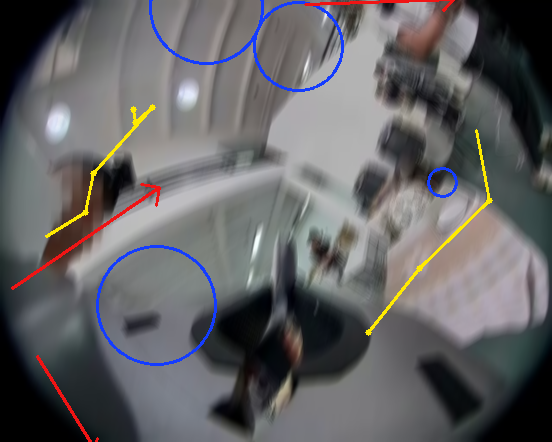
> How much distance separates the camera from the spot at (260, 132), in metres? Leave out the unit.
5.32
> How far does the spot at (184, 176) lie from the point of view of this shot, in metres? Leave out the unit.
1.80
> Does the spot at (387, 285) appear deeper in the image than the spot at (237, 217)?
No.
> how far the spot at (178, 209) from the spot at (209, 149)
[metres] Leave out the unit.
2.90
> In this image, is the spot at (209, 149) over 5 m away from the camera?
No.
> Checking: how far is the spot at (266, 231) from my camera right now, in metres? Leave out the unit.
3.92
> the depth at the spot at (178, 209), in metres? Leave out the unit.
1.12
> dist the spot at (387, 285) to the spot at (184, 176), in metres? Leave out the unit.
2.69
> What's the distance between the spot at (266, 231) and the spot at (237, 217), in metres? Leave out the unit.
1.58
